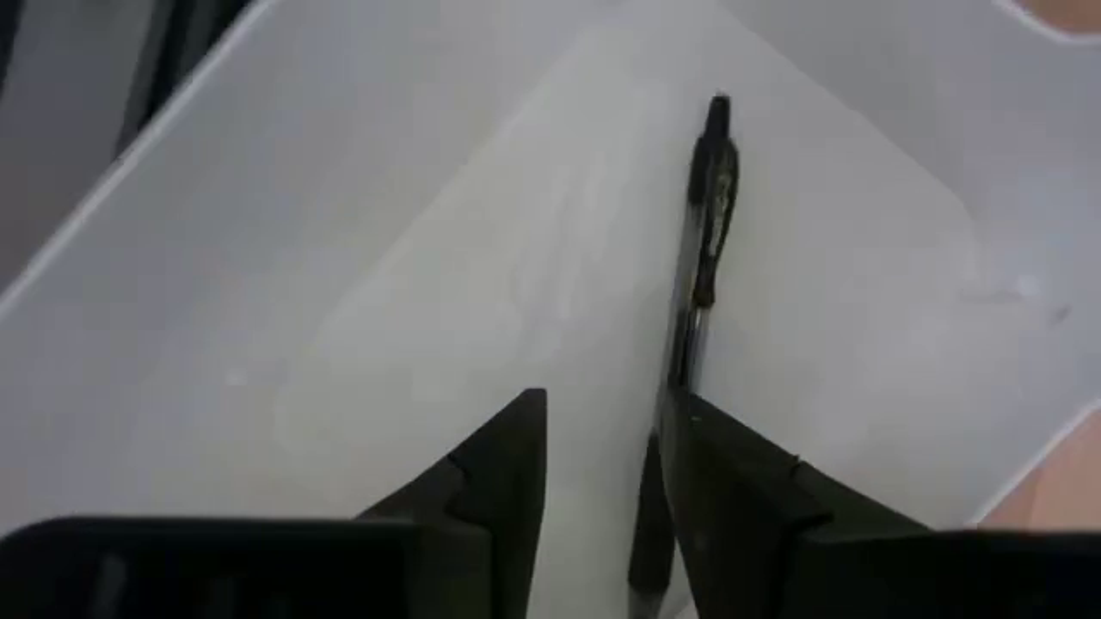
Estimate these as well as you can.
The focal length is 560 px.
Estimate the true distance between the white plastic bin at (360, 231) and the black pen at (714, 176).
About 9.8 cm, straight-line.
